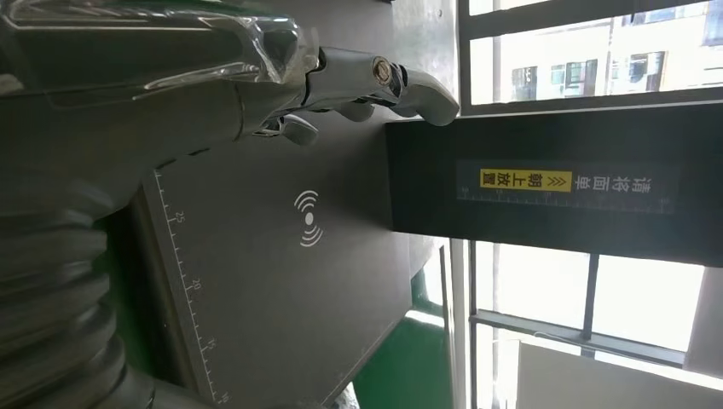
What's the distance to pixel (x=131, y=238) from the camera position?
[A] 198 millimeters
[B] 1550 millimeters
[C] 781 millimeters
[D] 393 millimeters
A
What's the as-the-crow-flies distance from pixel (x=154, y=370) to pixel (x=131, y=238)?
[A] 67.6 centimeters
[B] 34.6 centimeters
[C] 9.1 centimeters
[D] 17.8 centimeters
C
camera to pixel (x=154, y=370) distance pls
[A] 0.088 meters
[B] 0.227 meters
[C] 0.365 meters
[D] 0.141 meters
B
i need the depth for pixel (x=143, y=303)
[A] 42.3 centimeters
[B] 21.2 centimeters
B
